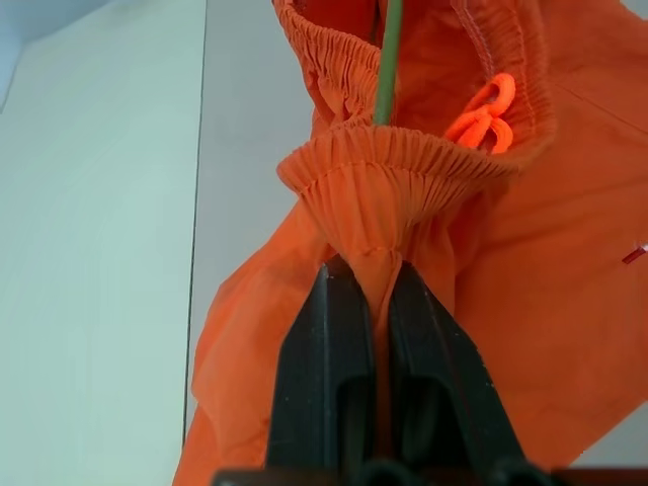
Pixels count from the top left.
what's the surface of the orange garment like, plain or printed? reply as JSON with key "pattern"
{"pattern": "plain"}
Does the pinched gathered fabric seen at x=377, y=271 sit beyond the 11 cm mark from the camera? Answer yes or no.
No.
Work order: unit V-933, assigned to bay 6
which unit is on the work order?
V-933
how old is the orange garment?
Can't tell its age from a photo.
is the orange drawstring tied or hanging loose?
It's tied in a bow.
Give me the depth of the spot at pixel x=397, y=454.
Approximately 6.8 cm.
Out of the spot at pixel x=366, y=212 and the spot at pixel x=170, y=236, which is closer in?
The spot at pixel x=366, y=212.
